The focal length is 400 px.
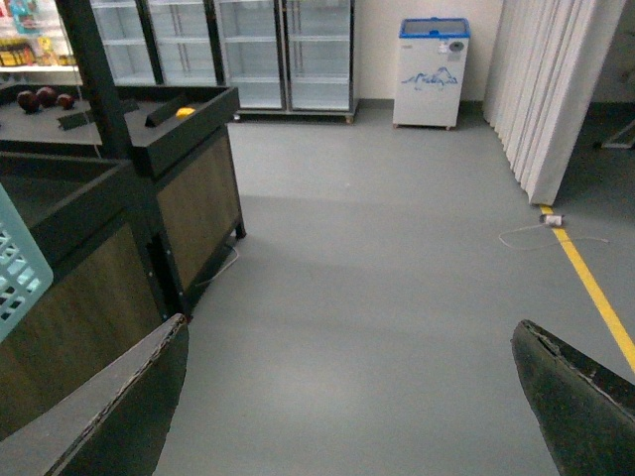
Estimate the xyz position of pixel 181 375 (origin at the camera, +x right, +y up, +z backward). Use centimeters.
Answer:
(-3.3, -3.2, -9.4)

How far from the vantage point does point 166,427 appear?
8.8 centimetres

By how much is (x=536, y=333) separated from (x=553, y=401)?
15mm

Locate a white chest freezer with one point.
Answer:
(432, 69)

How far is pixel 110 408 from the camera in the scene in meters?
0.068

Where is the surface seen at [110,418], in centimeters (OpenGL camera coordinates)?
(-3.6, -3.1, -6.8)

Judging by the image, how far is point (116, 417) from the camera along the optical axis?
2.74 inches

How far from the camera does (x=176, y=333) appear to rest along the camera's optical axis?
0.296 ft

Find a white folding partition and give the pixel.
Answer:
(556, 89)

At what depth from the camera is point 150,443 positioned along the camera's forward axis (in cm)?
8.2

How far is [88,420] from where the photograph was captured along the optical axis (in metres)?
0.064

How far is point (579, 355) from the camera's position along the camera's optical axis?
0.083m

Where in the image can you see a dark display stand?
(189, 129)

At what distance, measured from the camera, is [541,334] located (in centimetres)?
9.0

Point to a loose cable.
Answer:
[522, 229]
